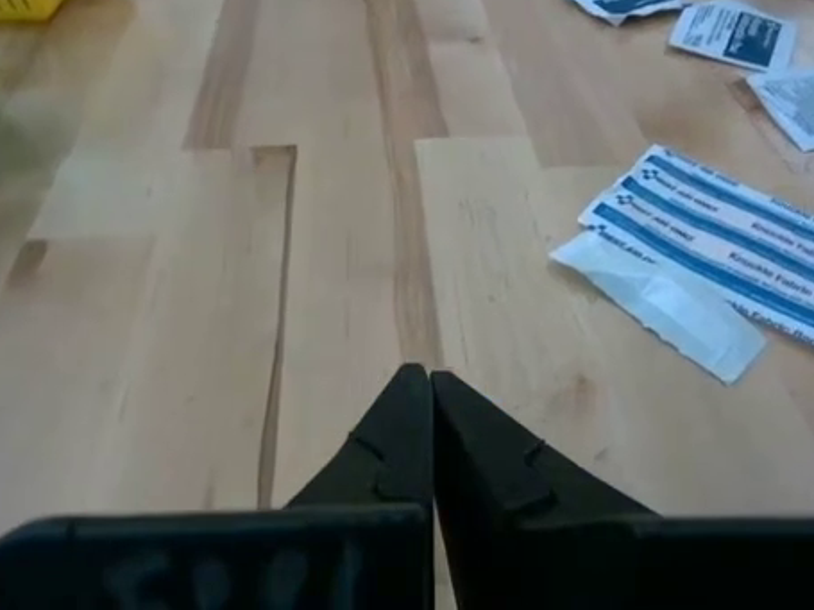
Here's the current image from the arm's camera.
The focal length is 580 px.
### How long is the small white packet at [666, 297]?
close to 59 millimetres

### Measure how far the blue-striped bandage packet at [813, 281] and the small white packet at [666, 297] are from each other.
About 46 millimetres.

